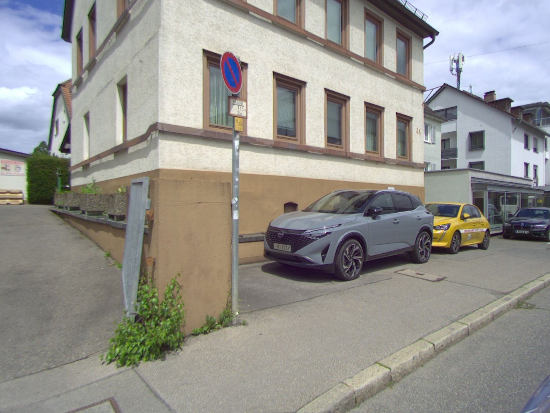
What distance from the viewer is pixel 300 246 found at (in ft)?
19.3

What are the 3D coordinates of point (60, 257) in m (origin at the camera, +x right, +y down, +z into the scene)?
(-3.94, 0.91, 6.45)

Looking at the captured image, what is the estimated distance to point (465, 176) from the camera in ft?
51.9

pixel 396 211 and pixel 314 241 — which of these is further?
pixel 396 211

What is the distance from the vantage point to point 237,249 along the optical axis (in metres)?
7.17

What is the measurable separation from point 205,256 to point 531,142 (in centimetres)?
3739

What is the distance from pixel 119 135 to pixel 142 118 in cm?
194

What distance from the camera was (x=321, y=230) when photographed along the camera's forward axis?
5.66 m

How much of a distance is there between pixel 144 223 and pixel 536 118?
4425cm

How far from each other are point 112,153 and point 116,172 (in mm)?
621

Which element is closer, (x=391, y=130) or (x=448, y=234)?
(x=448, y=234)

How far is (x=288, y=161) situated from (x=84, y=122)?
767 cm

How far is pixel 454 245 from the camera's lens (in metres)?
8.99

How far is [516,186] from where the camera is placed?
17823 mm

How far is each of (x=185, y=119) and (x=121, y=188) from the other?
270 cm

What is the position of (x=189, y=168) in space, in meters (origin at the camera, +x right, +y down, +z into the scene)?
(-1.67, -0.71, 6.73)

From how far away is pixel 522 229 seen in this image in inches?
564

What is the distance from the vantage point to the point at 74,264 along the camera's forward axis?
606 centimetres

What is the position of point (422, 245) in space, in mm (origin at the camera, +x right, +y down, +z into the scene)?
(3353, 840, 7605)

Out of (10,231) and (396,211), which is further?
(10,231)

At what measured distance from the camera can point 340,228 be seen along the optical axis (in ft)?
18.9

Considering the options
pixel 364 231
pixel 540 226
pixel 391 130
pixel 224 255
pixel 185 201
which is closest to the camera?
pixel 185 201

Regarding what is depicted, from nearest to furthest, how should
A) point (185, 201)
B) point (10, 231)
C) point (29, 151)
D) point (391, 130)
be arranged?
point (185, 201), point (10, 231), point (391, 130), point (29, 151)
